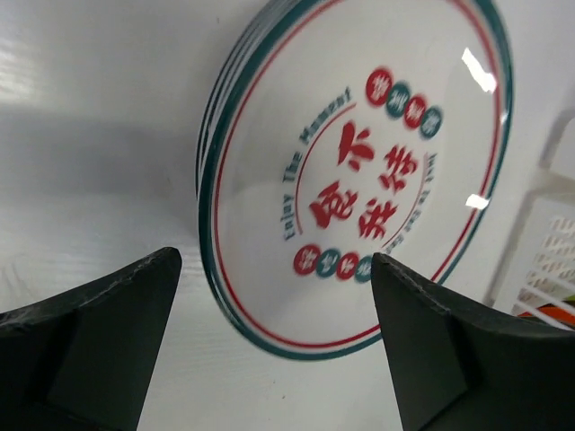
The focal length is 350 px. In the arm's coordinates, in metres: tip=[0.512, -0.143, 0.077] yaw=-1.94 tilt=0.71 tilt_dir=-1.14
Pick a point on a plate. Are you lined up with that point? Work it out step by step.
Plate: pixel (358, 141)
Where the gripper would land if it went straight down: (223, 214)
Offset right in the picture ≈ 0.065 m
Offset up in the picture ≈ 0.039 m
Picture right, in the arm's axes = (cos(yaw), sin(yaw)) = (cos(-1.94), sin(-1.94)) = (-0.361, -0.933)
Picture up, in the arm's axes = (-sin(yaw), cos(yaw)) = (0.933, -0.361)
Move = offset right · picture right + offset up · picture up = 0.065 · (-0.361, -0.933) + 0.039 · (0.933, -0.361) = (0.013, -0.075) m
Goal = tip + move = (0.512, -0.143) + (0.013, -0.075) = (0.525, -0.218) m
Length of the move = √(0.013² + (-0.075)²) = 0.076 m
Lined up (within 0.02 m)? 0.076 ≥ 0.02, so no
